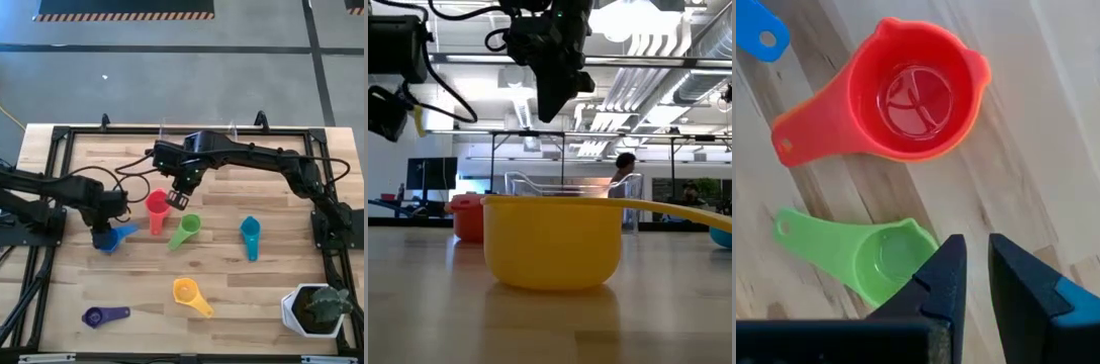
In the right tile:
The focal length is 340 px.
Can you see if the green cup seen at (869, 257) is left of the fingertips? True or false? True
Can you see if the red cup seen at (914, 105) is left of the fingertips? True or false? True
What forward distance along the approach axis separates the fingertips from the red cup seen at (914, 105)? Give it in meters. 0.163 m
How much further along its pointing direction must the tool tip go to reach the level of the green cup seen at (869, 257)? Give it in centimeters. 12.6 cm
